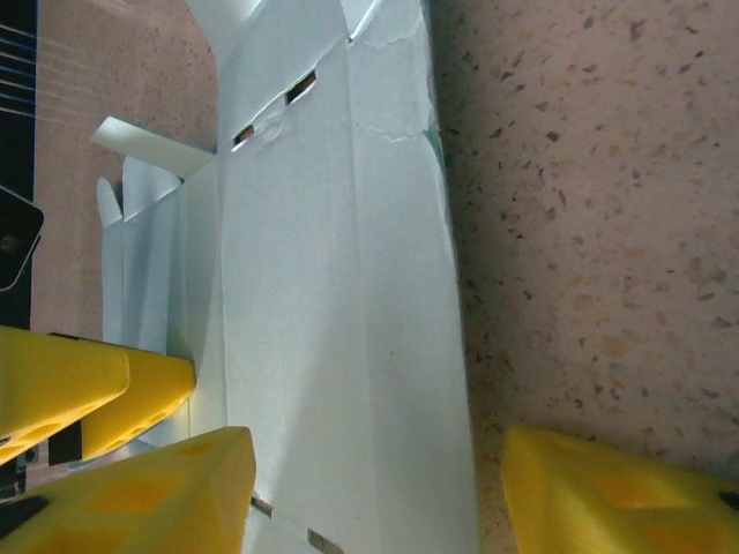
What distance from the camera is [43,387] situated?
0.461 feet

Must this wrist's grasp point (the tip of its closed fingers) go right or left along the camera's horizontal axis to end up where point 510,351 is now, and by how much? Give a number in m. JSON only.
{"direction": "right", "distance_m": 0.030}

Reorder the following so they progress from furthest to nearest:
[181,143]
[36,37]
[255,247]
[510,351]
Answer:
[36,37]
[181,143]
[255,247]
[510,351]

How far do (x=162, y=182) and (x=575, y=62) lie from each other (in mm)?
224

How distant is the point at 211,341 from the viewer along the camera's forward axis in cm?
20.6

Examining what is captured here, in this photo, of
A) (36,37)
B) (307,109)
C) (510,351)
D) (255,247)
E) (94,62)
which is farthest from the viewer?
(36,37)

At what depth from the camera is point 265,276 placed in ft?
0.565

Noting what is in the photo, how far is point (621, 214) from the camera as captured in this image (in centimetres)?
8.6

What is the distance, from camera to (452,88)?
0.115 meters

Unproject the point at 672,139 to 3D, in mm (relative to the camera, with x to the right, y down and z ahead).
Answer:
(54, -26, 81)

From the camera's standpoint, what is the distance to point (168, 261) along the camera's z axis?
24.6 cm

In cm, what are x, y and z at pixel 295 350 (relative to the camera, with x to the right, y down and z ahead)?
(-2.6, 2.4, 15.6)

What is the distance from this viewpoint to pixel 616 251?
0.285ft

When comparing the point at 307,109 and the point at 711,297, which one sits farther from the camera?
the point at 307,109

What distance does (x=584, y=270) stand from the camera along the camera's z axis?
0.299 feet

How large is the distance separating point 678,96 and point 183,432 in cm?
23.7

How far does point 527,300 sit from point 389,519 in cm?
6.7

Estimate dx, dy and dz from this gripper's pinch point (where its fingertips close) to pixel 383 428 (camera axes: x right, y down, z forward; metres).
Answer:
(0.002, 0.004, 0.026)

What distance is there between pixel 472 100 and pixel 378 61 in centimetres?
3.3

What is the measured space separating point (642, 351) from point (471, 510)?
1.91 inches

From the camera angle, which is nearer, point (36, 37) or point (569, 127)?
point (569, 127)

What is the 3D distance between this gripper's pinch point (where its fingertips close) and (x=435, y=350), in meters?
0.027

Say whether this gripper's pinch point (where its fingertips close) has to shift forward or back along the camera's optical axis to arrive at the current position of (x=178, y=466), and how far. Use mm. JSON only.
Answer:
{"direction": "back", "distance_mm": 20}

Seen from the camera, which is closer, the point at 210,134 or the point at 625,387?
the point at 625,387

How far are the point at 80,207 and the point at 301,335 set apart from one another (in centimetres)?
34.8

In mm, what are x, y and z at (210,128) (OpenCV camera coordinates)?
(-76, -73, 213)

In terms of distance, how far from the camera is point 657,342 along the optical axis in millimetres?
82
